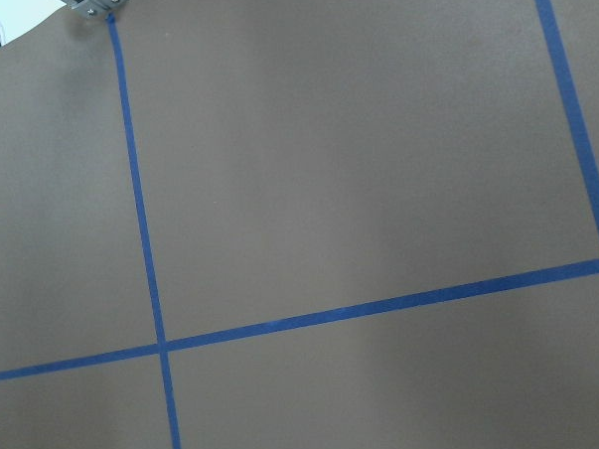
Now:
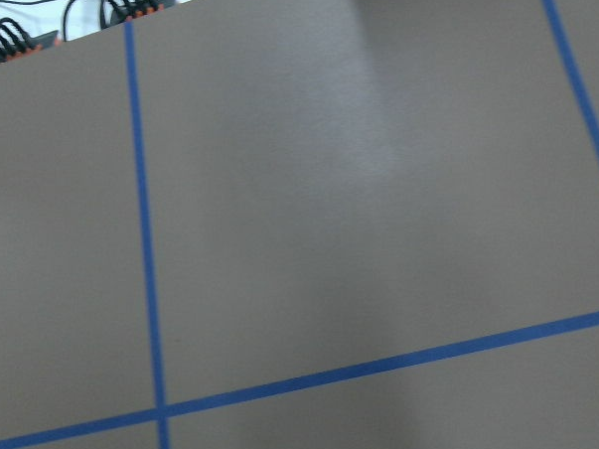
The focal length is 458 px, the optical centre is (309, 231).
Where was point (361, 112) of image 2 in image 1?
out of view
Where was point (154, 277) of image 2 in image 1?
[572, 103]
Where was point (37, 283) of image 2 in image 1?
[405, 126]
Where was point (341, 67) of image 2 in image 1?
out of view
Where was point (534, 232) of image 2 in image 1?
out of view
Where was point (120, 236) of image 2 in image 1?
[514, 59]
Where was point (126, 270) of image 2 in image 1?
[529, 99]
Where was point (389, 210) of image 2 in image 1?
out of view
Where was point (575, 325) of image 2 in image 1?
out of view
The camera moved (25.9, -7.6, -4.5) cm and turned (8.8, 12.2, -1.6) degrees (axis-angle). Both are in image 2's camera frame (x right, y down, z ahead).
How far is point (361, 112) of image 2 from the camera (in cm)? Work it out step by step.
Match in image 1: out of view, so can't triangulate
Estimated depth ≈ 41.9 cm
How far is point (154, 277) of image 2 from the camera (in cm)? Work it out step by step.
Match in image 1: (572, 103)
Lens distortion: small
Corrected for the turn = (572, 103) rotated by (-8.8, -12.2, 1.6) degrees = (452, 190)
Disparity in x = 452 - 154 = 298 px
Pixels from centre = 452 - 309 = 143 px
Depth = (focal length × move right - pixels from centre × move ahead) / disparity = (458 × 25.9 - 143 × (-4.5)) / 298 = (11862.2 - (-643.5)) / 298 = 12505.7 / 298 = 42.0 cm
